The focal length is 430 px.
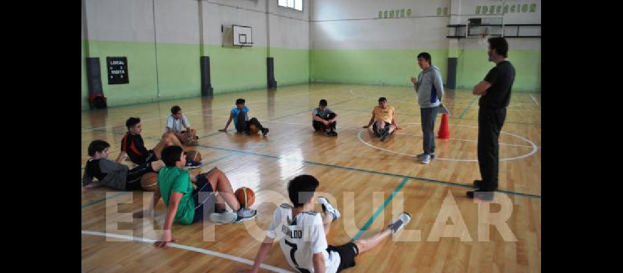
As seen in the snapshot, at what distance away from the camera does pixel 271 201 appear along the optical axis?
4.86 metres

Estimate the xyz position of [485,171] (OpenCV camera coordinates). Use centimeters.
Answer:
(197, 40, 489)

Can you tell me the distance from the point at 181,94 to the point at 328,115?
8.99 metres

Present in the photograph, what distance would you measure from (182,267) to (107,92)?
11346 millimetres

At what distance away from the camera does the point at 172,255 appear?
11.7 feet

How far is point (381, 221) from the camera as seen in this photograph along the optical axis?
14.1ft

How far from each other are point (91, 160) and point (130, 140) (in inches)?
31.8

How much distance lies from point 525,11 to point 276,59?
11.4 m

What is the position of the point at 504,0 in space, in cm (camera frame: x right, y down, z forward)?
(836, -589, 1872)

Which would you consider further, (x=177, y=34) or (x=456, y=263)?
(x=177, y=34)

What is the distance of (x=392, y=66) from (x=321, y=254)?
20.6m

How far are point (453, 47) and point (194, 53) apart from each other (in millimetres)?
11912

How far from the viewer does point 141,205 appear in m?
4.71

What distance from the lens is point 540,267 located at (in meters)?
3.36

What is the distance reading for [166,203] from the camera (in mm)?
3871

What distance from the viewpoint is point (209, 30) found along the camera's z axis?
1688 centimetres

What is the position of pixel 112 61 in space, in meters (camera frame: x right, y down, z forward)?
(-6.07, -2.29, 13.14)

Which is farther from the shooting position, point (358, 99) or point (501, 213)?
point (358, 99)

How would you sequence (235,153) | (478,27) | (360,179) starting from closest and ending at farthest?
(360,179), (235,153), (478,27)

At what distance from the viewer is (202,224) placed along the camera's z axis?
4.19 metres

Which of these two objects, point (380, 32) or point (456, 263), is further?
point (380, 32)

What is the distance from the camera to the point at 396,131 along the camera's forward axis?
9.13m

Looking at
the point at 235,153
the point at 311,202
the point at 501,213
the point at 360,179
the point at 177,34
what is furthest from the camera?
the point at 177,34
